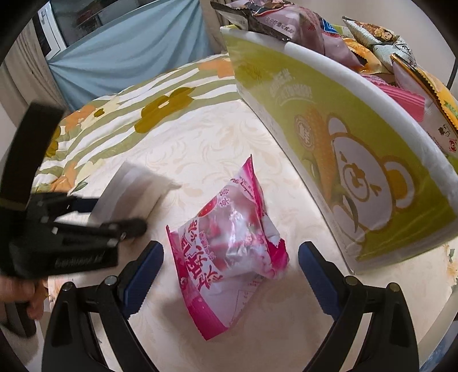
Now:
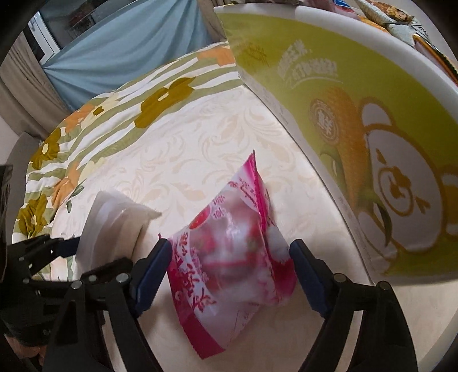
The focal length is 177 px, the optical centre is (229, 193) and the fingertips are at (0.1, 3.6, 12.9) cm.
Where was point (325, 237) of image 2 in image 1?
[307, 230]
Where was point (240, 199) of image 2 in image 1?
[240, 192]
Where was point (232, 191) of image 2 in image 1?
[234, 186]
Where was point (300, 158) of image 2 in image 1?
[286, 163]
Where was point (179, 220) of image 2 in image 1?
[181, 213]
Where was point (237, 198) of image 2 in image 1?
[238, 191]
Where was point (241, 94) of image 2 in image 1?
[238, 107]
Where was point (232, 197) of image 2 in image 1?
[234, 190]
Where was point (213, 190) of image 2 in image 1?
[211, 189]
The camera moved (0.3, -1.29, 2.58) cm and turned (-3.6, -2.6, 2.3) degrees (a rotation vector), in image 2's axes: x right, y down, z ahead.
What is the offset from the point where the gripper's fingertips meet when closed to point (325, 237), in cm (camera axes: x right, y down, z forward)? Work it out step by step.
Match in image 1: (307, 230)
Lens distortion: too large to triangulate
Depth ≈ 11.7 cm
Right of the camera ≈ 7.3 cm
Down from the camera ≈ 3.4 cm
Offset = (right, down, depth) - fingertips = (7.3, 3.4, 11.7) - (0.1, 3.6, 12.9) = (7.2, -0.2, -1.2) cm
Would closing now pinch that exact spot? no
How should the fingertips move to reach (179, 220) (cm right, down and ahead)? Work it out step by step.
Match in image 1: (181, 213)
Lens distortion: small
With the camera's turn undone = (181, 213) rotated by (3.6, 2.6, -2.3) degrees = (190, 203)
Parallax in y = 203 - 220 = -17 px
Pixels from centre = 203 - 193 = 10 px
Depth = (focal length * move down - pixels from centre * move ahead) / parallax = (177 * (-1.29) - 10 * 2.58) / (-17) = (-228.33 - 25.8) / (-17) = -254.13 / (-17) = 14.9 cm
Right of the camera ≈ -4.4 cm
Down from the camera ≈ 2.4 cm
Offset = (right, down, depth) - fingertips = (-4.4, 2.4, 14.9) - (0.1, 3.6, 12.9) = (-4.5, -1.2, 2.0) cm
Would closing now pinch that exact spot? no
